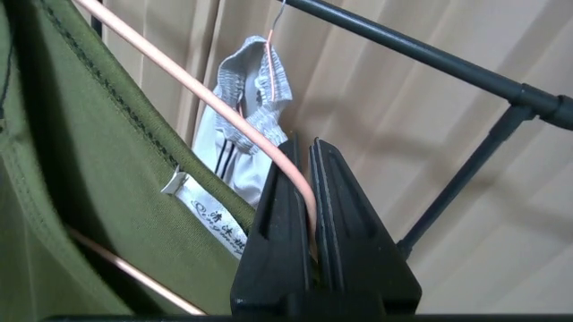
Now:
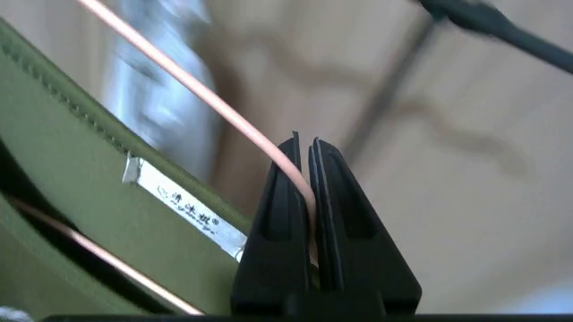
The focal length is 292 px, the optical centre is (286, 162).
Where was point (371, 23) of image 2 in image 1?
[439, 102]
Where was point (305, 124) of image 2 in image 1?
[367, 190]
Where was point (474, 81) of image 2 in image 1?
[555, 161]
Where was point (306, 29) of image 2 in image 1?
[375, 104]
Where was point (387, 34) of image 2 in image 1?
[456, 112]
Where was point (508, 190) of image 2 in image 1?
out of view
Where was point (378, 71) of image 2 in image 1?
[445, 145]
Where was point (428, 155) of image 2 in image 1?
[500, 232]
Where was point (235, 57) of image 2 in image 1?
[305, 125]
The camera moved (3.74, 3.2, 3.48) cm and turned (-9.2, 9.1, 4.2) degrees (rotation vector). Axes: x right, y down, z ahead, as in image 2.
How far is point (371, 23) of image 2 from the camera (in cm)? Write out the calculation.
Match in image 1: (439, 102)
Lens distortion: small
With the camera's turn undone = (439, 102) rotated by (9.2, -9.1, -4.2) degrees = (383, 47)
Shift in y = 47 - 23 = 24 px
Pixels from centre = 47 - 162 = -115 px
Depth = (focal length × move down - pixels from centre × move ahead) / shift = (292 × 3.2 - (-115) × 3.48) / 24 = (934.4 - (-400.2)) / 24 = 1334.6 / 24 = 55.6 cm
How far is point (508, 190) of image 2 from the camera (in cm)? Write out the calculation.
Match in image 1: out of view, so can't triangulate
Depth ≈ 74.4 cm
